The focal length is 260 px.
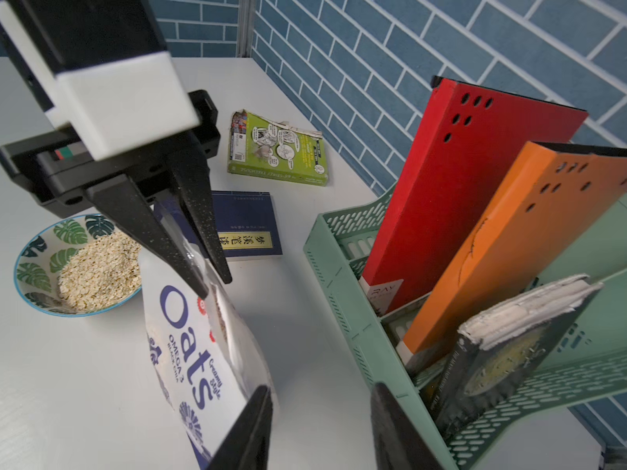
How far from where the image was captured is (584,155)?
184 millimetres

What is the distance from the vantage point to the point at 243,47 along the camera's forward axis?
0.782 metres

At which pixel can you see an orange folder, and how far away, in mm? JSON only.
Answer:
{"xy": [524, 244], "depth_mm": 242}

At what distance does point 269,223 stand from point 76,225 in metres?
0.258

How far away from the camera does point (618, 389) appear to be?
25.7 centimetres

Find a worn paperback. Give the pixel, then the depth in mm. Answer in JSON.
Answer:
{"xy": [512, 338], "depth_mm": 232}

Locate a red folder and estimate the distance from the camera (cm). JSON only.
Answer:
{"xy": [463, 170], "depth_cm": 27.5}

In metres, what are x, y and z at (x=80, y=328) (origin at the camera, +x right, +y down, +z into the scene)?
(-0.269, 0.101, 0.303)

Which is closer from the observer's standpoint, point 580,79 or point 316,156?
point 580,79

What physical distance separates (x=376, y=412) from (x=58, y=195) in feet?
0.551

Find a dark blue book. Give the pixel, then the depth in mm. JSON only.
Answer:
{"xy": [251, 219], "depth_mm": 460}

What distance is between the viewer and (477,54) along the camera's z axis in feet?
1.344

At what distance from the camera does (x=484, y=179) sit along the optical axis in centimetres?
30.0

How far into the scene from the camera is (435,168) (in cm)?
25.6

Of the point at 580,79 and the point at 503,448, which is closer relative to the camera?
the point at 580,79

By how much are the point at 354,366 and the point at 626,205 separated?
14.67 inches

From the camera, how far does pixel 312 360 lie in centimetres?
36.3

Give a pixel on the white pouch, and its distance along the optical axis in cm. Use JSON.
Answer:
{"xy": [186, 333], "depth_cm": 18.9}

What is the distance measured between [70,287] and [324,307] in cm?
32.2

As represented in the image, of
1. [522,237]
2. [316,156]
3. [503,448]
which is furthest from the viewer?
[316,156]

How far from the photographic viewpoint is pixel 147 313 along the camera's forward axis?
22.7 cm

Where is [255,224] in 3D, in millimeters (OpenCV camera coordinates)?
(-99, -16, 456)
